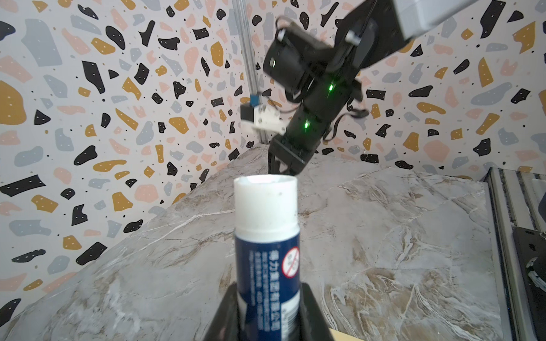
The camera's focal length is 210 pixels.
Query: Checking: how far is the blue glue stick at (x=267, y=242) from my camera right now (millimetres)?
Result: 66
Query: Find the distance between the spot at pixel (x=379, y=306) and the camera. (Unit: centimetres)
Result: 30.6
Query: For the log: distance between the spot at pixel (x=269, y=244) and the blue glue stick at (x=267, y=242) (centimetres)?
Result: 0.1
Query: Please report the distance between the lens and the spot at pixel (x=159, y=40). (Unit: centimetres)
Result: 54.0
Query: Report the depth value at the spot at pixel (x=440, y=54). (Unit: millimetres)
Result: 498
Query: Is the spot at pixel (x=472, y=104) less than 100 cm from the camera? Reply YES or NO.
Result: YES
